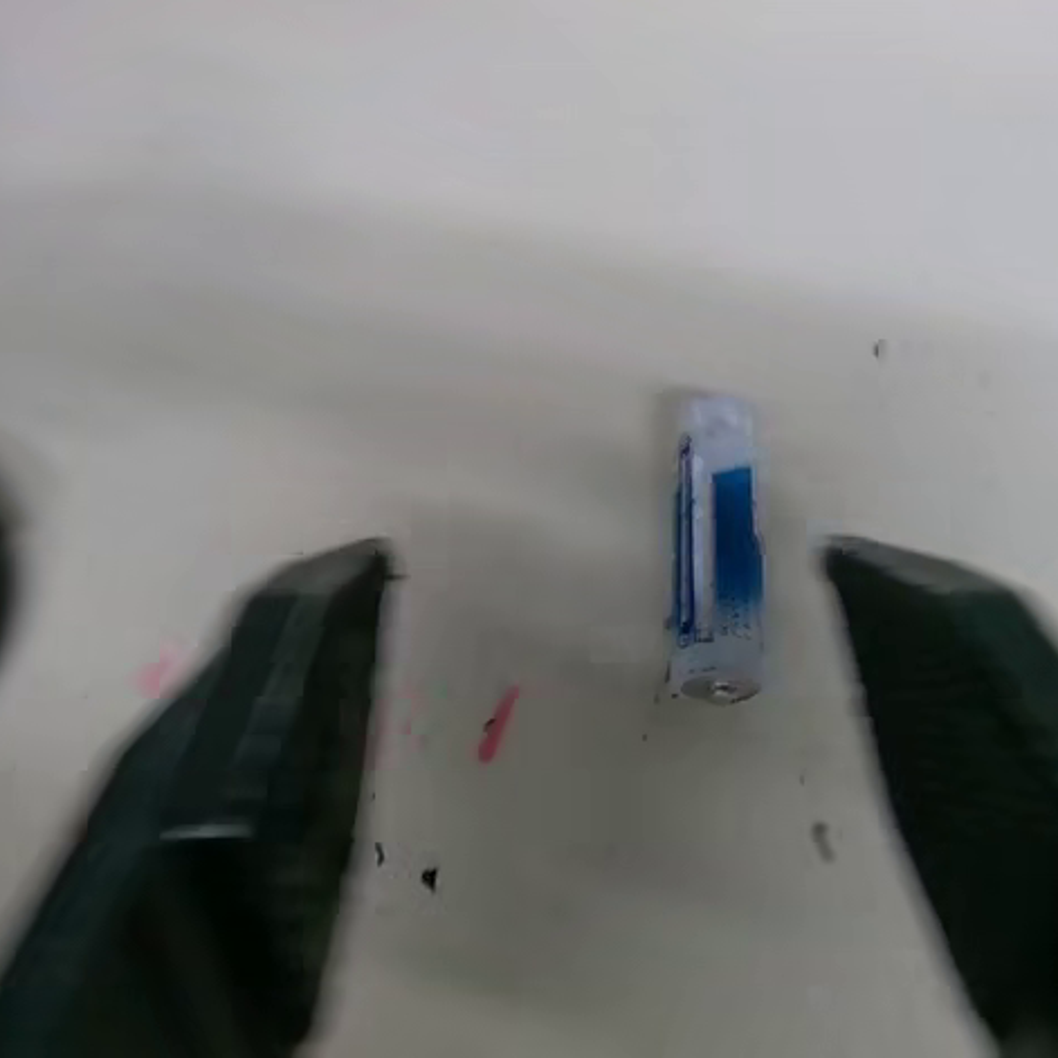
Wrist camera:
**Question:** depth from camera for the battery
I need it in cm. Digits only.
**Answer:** 12.6

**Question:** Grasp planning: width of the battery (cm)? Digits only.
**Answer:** 1.3

